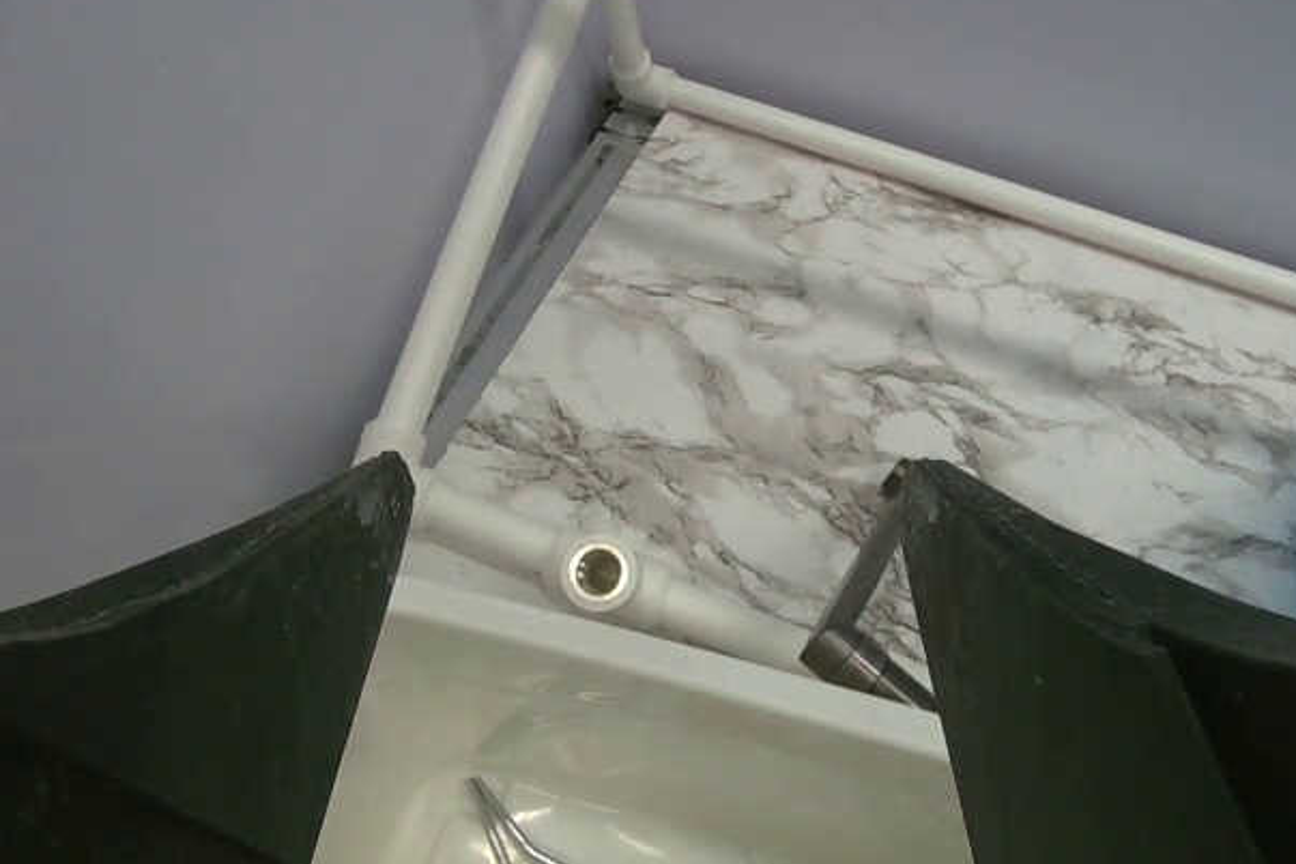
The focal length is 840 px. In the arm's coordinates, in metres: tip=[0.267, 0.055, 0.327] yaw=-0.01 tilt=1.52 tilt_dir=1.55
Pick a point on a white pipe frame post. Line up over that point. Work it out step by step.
White pipe frame post: at (594, 574)
Spot straight below the gripper: (604, 809)
Offset right in the picture ≈ -0.013 m
Offset up in the picture ≈ 0.099 m
Picture right, in the arm's axes = (cos(yaw), sin(yaw)) = (cos(-0.01), sin(-0.01)) = (1.000, -0.010)
Picture up, in the arm's axes = (-sin(yaw), cos(yaw)) = (0.010, 1.000)
Move = offset right × picture right + offset up × picture up = -0.013 × (1.000, -0.010) + 0.099 × (0.010, 1.000) = (-0.012, 0.099) m
New position = tip + move = (0.267, 0.055) + (-0.012, 0.099) = (0.255, 0.154) m
Length of the move = √((-0.012)² + 0.099²) = 0.100 m
Lined up before moving (within 0.02 m)? 0.100 ≥ 0.02, so no
